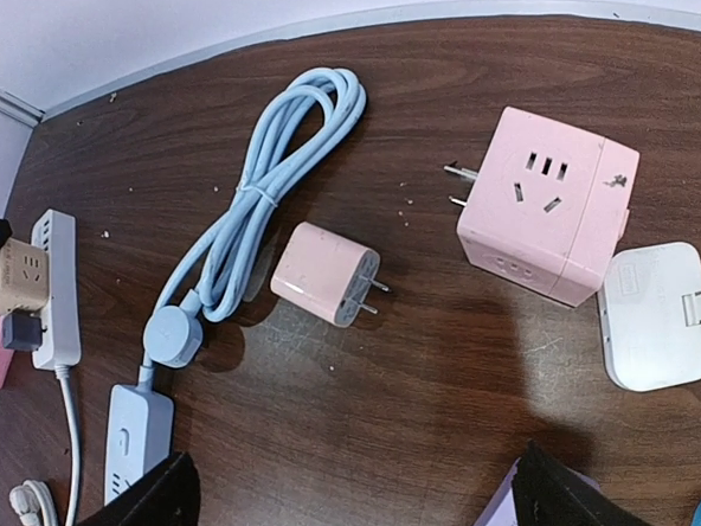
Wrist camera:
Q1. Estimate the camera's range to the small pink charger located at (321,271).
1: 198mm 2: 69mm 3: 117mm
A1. 1

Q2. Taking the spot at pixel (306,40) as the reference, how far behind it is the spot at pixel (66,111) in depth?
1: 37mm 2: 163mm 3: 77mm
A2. 2

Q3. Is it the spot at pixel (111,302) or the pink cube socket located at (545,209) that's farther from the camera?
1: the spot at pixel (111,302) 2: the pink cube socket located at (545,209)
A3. 1

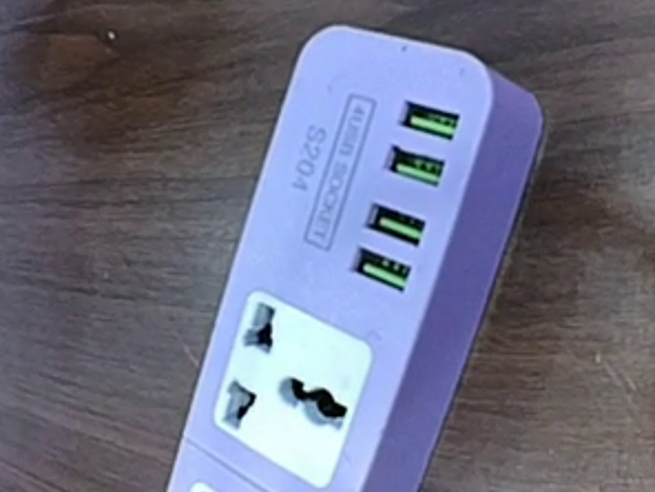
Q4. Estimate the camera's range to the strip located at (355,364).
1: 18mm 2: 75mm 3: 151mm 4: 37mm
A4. 3

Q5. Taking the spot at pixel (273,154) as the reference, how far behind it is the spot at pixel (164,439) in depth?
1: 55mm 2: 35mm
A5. 1

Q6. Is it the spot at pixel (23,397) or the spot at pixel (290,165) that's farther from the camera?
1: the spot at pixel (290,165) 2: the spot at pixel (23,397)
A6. 2

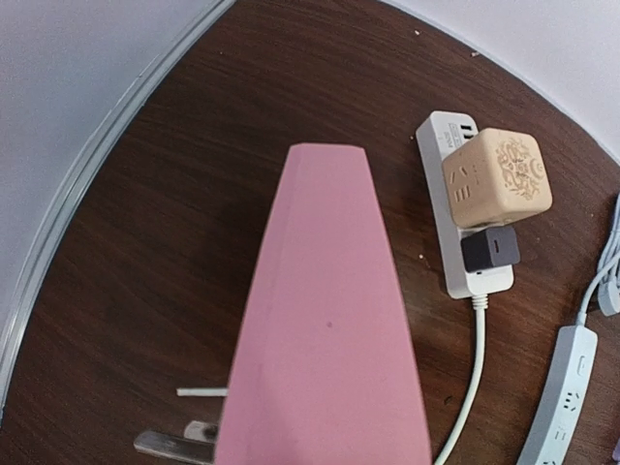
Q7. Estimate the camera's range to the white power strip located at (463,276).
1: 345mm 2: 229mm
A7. 2

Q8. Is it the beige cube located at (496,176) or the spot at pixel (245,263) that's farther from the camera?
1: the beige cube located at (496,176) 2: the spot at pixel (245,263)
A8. 2

